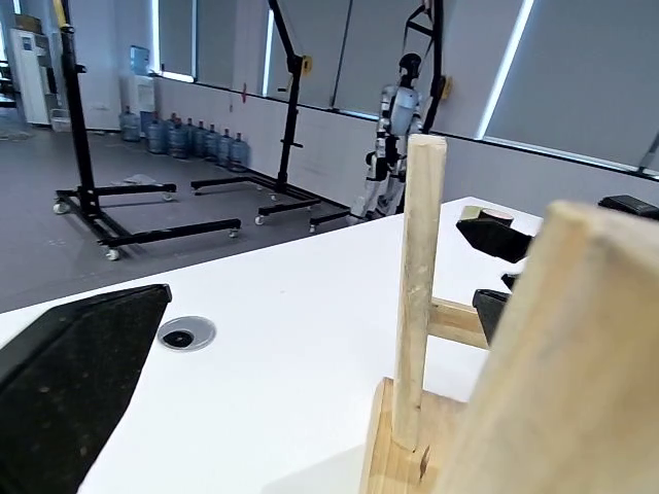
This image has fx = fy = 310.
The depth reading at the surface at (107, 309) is 6.8 cm.
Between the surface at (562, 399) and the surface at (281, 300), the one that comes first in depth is the surface at (562, 399).
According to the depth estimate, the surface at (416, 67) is 198.5 cm from the camera.
